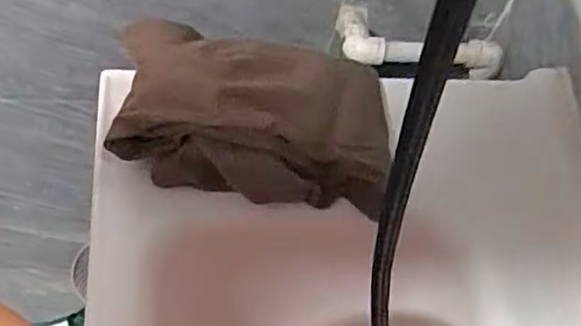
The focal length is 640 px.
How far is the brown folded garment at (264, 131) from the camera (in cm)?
65.8
